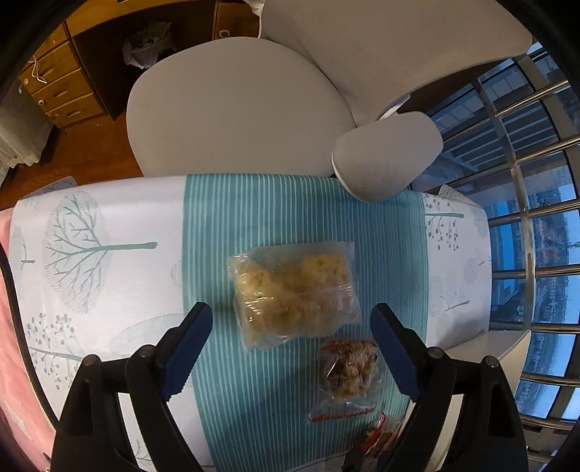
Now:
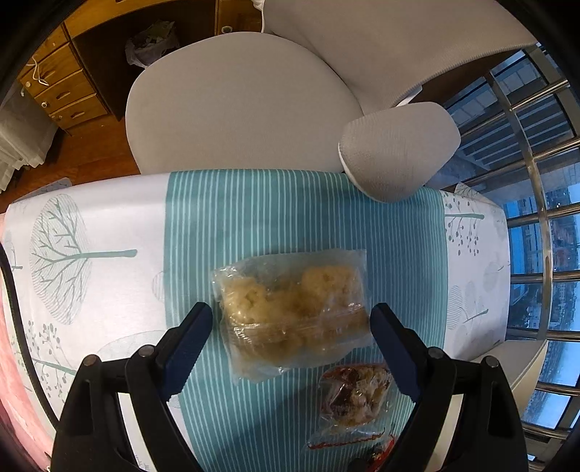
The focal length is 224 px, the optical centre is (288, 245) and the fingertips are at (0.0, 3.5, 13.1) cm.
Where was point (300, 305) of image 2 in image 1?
[298, 284]
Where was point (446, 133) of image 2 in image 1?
[429, 141]
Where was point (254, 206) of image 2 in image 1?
[261, 205]
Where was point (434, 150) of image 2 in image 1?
[417, 157]
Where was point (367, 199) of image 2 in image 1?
[354, 200]
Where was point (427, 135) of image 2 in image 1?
[410, 145]
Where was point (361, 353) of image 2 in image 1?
[351, 328]
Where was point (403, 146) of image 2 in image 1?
[388, 154]
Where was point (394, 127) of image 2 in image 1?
[381, 137]
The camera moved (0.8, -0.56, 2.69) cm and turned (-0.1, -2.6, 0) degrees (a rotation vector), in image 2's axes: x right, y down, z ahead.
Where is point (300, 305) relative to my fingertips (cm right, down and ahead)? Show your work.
Match in image 1: (298, 284)
Lens distortion: too large to triangulate
Depth by eye ≈ 10.5 cm
Right of the camera = (x − centre x) × depth / focal length = (300 − 288) × 10.5 / 224 = 0.6 cm
Down from the camera = (y − centre y) × depth / focal length = (305 − 245) × 10.5 / 224 = 2.8 cm
From the fingertips = (right, down, depth) − fingertips = (0.6, 2.8, 10.5) − (0.0, 3.5, 13.1) = (0.6, -0.7, -2.6) cm
Is that point where the fingertips would close? maybe
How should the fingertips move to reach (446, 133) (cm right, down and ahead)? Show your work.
Match in image 1: (429, 141)
Lens distortion: too large to triangulate
Depth by eye ≈ 17.6 cm
Right of the camera ≈ 17.2 cm
Down from the camera ≈ -12.3 cm
From the fingertips = (right, down, depth) − fingertips = (17.2, -12.3, 17.6) − (0.0, 3.5, 13.1) = (17.2, -15.8, 4.5) cm
Is that point where the fingertips would close? no
